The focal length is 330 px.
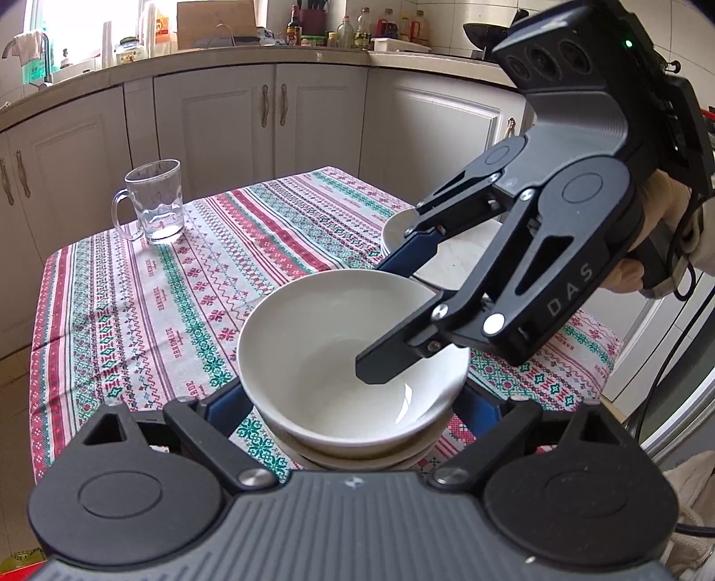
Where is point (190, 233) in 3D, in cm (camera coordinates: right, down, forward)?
(-22.8, -9.5, 41.8)

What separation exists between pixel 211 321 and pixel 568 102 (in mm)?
318

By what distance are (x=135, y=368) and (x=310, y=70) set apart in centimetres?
105.0

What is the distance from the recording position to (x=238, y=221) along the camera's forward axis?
1.463 ft

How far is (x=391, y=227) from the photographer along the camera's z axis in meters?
0.37

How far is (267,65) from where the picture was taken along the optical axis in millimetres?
809

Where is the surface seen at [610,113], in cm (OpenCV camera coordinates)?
(10.3, -7.5, 8.7)

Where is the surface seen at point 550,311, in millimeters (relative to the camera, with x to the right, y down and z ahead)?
(59, 3, 87)

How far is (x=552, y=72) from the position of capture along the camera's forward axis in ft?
0.34

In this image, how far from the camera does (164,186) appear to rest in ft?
1.15

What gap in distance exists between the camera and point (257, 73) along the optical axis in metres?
0.81

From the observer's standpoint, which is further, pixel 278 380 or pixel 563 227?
pixel 278 380

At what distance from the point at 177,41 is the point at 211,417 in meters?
1.44

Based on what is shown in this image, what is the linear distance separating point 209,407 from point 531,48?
19.9cm

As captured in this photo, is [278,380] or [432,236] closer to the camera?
[278,380]

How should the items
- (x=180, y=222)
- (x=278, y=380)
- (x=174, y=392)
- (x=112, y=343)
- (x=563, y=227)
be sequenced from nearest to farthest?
(x=563, y=227) → (x=278, y=380) → (x=174, y=392) → (x=112, y=343) → (x=180, y=222)

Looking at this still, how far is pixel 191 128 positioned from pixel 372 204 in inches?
26.87

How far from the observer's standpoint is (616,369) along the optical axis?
2.432 feet

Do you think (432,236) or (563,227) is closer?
(563,227)

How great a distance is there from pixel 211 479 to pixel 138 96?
1.00 meters

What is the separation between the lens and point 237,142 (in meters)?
0.92

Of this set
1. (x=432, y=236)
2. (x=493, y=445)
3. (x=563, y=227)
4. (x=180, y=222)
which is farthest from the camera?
(x=180, y=222)

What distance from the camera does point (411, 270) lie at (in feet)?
0.64
